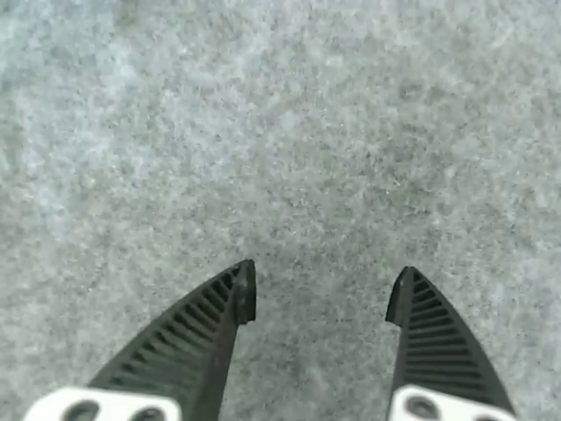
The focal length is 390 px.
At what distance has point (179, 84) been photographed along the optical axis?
5.26 inches

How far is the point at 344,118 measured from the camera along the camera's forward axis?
14.4 centimetres

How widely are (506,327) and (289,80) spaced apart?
124 mm

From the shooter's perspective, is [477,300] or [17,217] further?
[477,300]

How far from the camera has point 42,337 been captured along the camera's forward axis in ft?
0.40

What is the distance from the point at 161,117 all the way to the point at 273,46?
47 mm

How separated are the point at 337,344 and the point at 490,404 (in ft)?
0.22

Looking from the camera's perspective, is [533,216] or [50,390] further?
[533,216]

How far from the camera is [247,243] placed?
0.13m

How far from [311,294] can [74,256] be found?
78mm

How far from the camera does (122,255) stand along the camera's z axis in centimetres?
12.7

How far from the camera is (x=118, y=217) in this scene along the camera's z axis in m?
0.13

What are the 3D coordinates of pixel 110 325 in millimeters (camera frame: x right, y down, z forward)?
(-56, 36, 125)

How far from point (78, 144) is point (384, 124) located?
0.10m

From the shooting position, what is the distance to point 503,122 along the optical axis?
6.13 inches

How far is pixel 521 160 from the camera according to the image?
157mm

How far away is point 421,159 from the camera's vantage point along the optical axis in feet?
0.49

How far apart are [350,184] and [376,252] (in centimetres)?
2.6

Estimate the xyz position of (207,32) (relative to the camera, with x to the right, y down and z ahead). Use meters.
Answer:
(-0.028, -0.061, 0.137)

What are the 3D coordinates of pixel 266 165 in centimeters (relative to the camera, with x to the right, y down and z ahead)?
(-0.8, -1.6, 13.7)

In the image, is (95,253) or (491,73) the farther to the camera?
(491,73)
